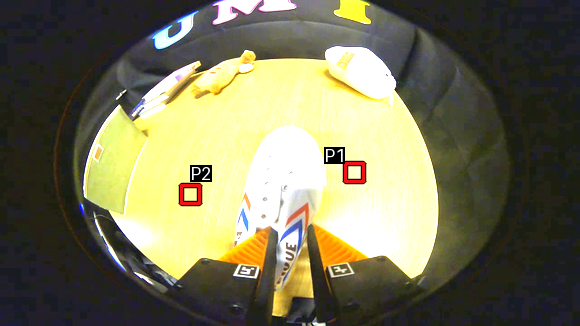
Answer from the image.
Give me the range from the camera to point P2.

188 mm

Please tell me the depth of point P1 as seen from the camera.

193 mm

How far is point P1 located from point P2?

246 mm

